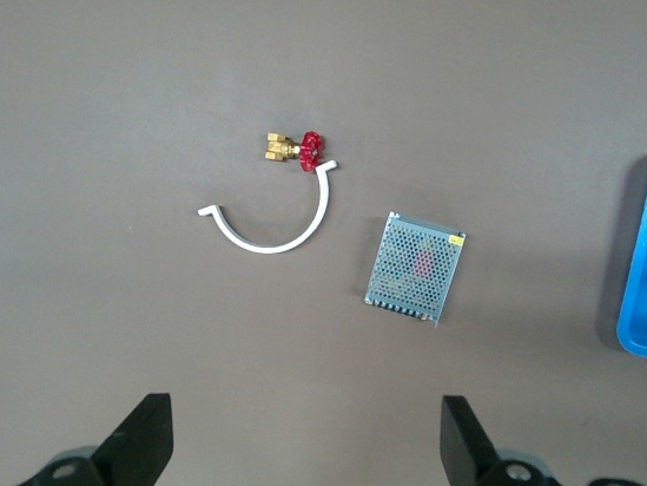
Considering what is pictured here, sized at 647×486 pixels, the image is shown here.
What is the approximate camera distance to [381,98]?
603mm

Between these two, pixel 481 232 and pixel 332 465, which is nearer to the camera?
pixel 481 232

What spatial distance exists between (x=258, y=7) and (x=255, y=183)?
23.1 cm

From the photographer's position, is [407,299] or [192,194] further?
[192,194]

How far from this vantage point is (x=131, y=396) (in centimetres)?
69.7

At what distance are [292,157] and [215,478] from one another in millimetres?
500

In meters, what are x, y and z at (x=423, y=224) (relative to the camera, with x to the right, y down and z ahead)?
(0.136, -0.025, 0.615)

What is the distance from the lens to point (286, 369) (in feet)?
2.181

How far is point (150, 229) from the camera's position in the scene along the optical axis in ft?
2.171

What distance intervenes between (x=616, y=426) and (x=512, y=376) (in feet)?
0.532

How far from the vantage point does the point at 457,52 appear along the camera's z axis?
58.5 cm

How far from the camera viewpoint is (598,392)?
2.026ft

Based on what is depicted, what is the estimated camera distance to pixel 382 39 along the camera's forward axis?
594 mm

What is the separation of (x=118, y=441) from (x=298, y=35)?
585 millimetres

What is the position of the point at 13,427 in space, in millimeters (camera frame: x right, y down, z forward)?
(-490, 292, 726)

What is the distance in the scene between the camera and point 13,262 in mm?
691

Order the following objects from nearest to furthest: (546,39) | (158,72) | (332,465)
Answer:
(546,39) < (158,72) < (332,465)

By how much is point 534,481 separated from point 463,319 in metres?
0.550

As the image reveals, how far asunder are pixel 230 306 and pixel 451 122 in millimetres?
398

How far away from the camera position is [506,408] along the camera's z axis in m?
0.635

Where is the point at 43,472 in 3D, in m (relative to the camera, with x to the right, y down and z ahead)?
(-0.065, 0.053, 0.106)

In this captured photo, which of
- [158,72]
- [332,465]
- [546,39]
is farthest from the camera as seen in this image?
[332,465]

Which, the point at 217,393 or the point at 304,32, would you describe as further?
the point at 217,393
